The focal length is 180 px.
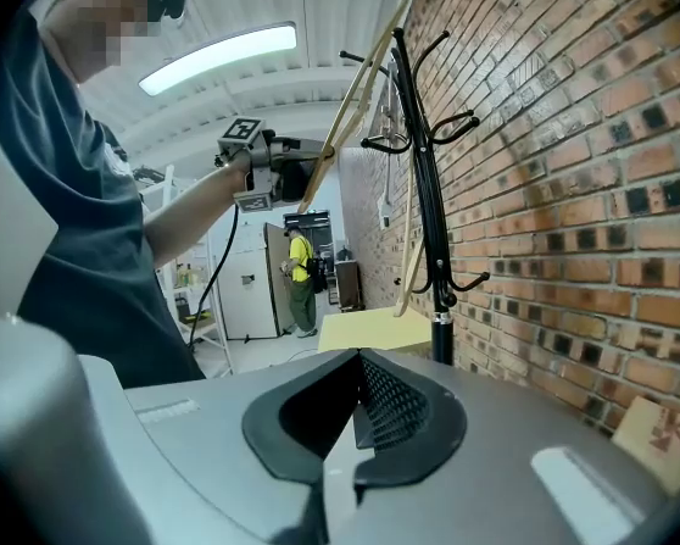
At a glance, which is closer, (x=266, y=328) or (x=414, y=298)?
(x=414, y=298)

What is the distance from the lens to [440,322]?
14.03 inches

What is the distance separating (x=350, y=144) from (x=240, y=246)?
219.8cm

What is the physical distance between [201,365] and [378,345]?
2583 millimetres

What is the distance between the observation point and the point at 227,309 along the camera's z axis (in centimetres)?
279.1

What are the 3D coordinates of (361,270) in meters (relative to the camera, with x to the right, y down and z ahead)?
(0.398, -0.044, 3.417)

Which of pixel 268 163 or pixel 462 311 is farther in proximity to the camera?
pixel 462 311

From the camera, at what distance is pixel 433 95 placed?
1.781 feet

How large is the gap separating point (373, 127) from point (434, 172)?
1705mm

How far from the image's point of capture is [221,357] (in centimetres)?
228.6

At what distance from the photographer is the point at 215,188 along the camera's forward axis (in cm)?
24.9

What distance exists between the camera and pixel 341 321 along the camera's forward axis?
116.4 centimetres

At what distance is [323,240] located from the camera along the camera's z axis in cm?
561.6

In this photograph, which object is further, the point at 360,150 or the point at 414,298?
the point at 360,150

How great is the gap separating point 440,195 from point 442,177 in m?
0.454

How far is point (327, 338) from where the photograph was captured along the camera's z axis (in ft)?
3.030

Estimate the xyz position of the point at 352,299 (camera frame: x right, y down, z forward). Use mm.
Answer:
(254, 544, 3684)

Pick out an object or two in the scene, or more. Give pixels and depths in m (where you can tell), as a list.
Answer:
- rack (424,195): 0.344 m
- hanger (355,98)
